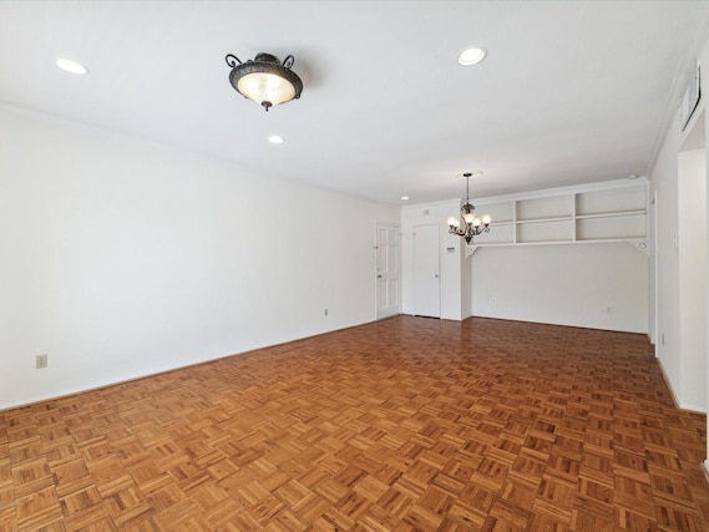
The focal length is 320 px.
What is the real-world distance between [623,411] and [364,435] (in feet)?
6.78

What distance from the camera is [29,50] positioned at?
1.81 metres

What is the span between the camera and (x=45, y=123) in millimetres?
2631

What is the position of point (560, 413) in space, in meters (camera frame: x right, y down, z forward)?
(1.59, 1.14, 2.54)

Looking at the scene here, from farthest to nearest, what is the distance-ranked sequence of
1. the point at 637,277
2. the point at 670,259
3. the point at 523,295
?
the point at 523,295, the point at 637,277, the point at 670,259

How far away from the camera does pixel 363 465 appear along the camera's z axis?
1.87 meters

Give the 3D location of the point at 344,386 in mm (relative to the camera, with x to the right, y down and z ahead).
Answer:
(-106, 1167, 3047)

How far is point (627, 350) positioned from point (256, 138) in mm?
5295

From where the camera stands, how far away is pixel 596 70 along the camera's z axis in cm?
215

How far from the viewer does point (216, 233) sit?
3.84 meters

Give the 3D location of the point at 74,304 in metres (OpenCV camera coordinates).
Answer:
(-2.58, 0.35, 2.77)

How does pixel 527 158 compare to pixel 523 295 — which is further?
pixel 523 295

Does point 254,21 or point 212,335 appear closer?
point 254,21

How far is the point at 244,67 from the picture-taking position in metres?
1.78

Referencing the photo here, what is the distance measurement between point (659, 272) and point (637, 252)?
5.88 feet

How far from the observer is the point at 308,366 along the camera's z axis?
11.9ft

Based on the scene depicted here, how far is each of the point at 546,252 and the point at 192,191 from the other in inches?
236

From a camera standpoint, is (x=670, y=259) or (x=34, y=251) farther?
(x=670, y=259)

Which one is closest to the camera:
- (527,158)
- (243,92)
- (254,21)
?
(254,21)

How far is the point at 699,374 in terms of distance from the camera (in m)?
2.64

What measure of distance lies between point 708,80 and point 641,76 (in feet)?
1.82

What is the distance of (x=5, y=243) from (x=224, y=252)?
1919 mm

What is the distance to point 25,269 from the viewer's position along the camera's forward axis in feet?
8.29
